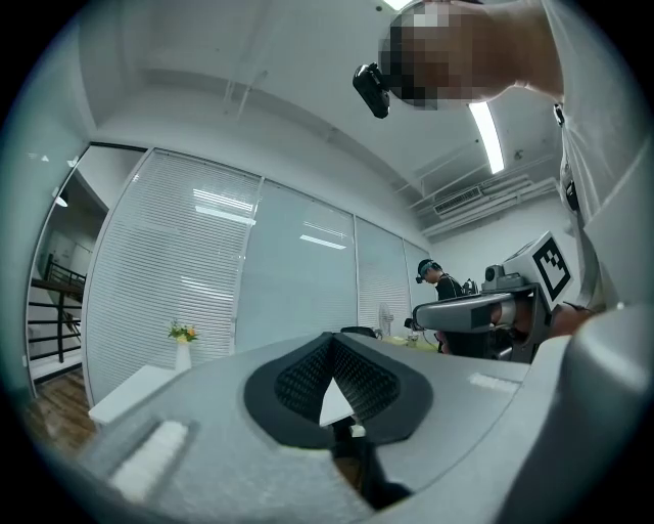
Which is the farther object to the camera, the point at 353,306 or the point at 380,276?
the point at 380,276

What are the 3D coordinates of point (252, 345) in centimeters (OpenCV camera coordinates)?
(-51.3, 57.4, 91.0)

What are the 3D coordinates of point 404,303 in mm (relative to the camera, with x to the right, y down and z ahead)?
(1018, 574, 1917)

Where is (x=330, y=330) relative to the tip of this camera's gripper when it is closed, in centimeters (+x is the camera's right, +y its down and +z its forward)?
(0.9, 53.8, 114.1)

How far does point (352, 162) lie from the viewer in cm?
213.0

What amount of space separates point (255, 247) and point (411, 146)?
2452 mm

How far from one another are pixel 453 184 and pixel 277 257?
327.6cm

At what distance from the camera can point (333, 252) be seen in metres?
1.489

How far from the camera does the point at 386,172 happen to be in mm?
2463

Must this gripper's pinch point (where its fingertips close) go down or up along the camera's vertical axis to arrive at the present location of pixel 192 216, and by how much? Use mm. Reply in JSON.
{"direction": "up", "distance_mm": 377}

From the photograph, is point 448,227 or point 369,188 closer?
point 369,188

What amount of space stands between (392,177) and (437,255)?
72.10 inches

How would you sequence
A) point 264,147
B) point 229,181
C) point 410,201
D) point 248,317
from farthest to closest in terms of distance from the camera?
point 410,201
point 264,147
point 229,181
point 248,317

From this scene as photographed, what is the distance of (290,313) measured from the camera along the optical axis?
3.653ft

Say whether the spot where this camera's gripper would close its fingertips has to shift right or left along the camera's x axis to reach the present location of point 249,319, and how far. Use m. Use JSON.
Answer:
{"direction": "left", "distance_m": 0.545}

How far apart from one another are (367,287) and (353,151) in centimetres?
211.1

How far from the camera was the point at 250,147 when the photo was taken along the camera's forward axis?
125.6 cm

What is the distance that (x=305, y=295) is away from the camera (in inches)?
47.92

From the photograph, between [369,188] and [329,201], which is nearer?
[329,201]

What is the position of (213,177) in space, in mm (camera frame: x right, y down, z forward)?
(-969, -700, 1024)

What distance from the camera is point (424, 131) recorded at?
154.0 centimetres

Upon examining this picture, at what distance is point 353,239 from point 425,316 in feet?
5.149

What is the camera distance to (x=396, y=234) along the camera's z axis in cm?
224.0

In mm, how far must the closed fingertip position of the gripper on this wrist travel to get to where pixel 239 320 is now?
1061

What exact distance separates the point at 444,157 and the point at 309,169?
7.088ft

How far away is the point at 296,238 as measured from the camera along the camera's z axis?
131.2 centimetres

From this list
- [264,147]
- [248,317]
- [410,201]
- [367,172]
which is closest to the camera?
[248,317]
